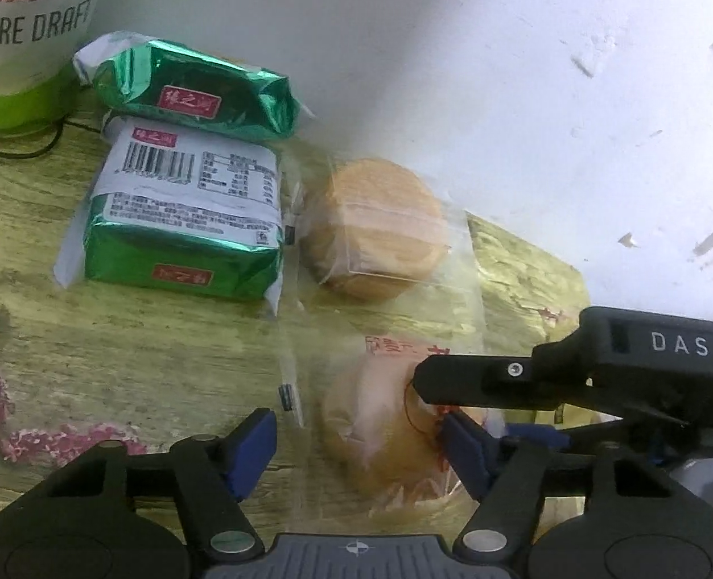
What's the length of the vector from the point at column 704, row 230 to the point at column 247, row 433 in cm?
50.9 cm
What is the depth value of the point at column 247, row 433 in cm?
10.9 cm
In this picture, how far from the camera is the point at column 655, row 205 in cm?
33.3 cm
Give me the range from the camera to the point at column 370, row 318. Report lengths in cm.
25.1 cm
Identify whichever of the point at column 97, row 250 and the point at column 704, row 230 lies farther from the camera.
the point at column 704, row 230
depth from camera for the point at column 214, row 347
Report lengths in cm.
19.0 cm
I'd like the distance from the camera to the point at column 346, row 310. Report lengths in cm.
24.5 cm
